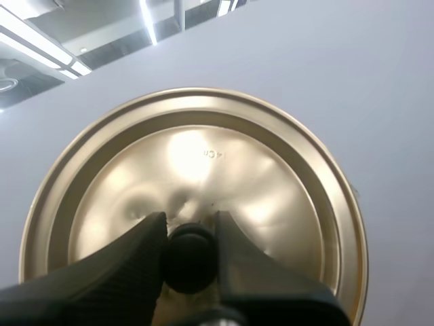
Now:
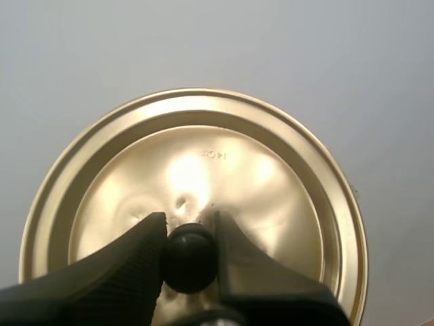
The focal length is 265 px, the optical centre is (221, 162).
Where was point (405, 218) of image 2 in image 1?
[391, 303]
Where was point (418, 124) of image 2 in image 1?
[388, 212]
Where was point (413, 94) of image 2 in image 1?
[381, 187]
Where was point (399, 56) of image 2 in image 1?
[364, 156]
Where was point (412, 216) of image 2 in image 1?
[398, 303]
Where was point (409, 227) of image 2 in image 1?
[396, 314]
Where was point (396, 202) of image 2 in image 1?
[379, 285]
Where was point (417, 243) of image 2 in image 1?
out of view
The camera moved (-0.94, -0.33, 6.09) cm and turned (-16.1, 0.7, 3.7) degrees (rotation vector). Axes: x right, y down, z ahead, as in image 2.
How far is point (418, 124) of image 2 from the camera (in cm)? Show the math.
Same point in image 1: (388, 212)
Lens distortion: small
With the camera's turn undone = (388, 212) rotated by (16.1, -0.7, -3.7) degrees = (383, 126)
Parallax in x = 383 − 418 = -35 px
Pixels from centre = 383 − 221 = 162 px
Depth = (focal length × move right − pixels from centre × move ahead) ÷ parallax = (265 × (-0.94) − 162 × 6.09) ÷ (-35) = (-249.1 − 986.58) ÷ (-35) = -1235.68 ÷ (-35) = 35.3 cm
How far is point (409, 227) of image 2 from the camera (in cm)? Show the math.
Same point in image 1: (396, 314)
Lens distortion: small
With the camera's turn undone = (396, 314) rotated by (16.1, -0.7, -3.7) degrees = (380, 216)
Parallax in x = 380 − 409 = -29 px
Pixels from centre = 380 − 221 = 159 px
Depth = (focal length × move right − pixels from centre × move ahead) ÷ parallax = (265 × (-0.94) − 159 × 6.09) ÷ (-29) = (-249.1 − 968.31) ÷ (-29) = -1217.41 ÷ (-29) = 42.0 cm
